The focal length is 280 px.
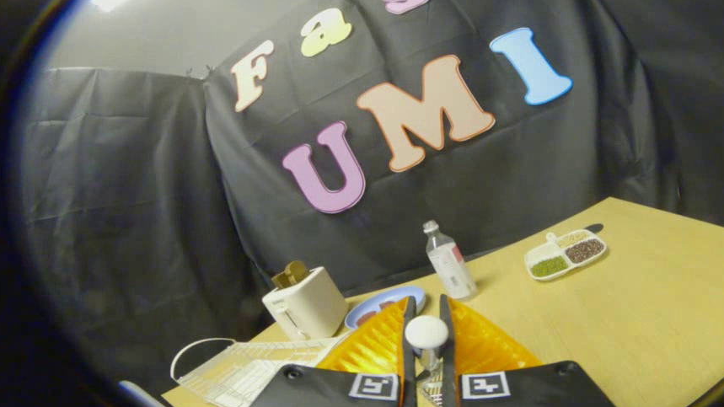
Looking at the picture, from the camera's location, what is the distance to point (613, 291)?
0.24 m

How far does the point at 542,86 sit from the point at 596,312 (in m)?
0.72

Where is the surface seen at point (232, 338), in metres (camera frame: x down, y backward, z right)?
(0.565, -0.832, -0.528)

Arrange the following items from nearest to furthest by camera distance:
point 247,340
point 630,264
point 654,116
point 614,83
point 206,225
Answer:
point 630,264 → point 654,116 → point 614,83 → point 247,340 → point 206,225

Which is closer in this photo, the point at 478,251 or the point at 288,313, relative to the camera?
the point at 288,313

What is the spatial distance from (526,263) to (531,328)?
0.20 m

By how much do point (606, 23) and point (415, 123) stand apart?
758 millimetres

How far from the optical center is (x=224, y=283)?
3.125 ft

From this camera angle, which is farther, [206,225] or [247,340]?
[206,225]

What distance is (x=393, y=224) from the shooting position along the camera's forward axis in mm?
929

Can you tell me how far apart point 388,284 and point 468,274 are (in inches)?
21.07

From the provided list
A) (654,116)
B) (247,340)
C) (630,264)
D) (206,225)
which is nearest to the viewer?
(630,264)

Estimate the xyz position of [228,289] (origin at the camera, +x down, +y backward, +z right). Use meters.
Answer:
(0.380, -0.952, -0.548)

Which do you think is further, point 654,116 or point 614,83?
point 614,83

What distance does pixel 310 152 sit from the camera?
3.342 feet

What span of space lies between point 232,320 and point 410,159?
3.115 feet

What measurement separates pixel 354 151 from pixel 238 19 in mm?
1353

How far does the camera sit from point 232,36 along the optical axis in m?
1.20

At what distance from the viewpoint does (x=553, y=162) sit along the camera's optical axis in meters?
0.62

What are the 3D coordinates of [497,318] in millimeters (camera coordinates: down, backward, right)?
(215, -366, 202)

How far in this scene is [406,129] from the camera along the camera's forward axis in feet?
2.78

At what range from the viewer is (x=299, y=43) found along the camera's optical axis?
1008 millimetres

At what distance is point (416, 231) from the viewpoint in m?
0.90
